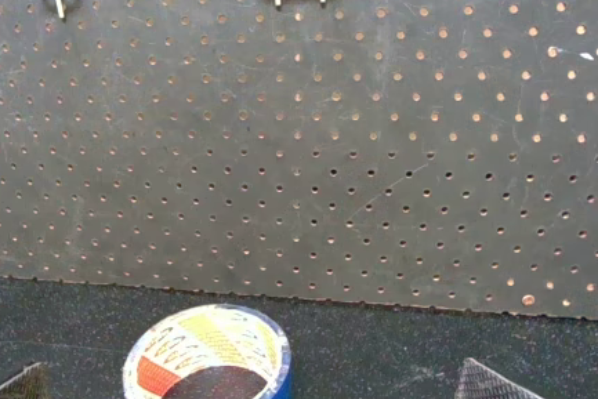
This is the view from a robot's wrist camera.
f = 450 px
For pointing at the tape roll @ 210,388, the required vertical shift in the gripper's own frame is down.
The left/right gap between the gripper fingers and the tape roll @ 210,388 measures 3.0cm to the left.
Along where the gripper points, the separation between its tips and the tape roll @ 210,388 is 13.3cm.
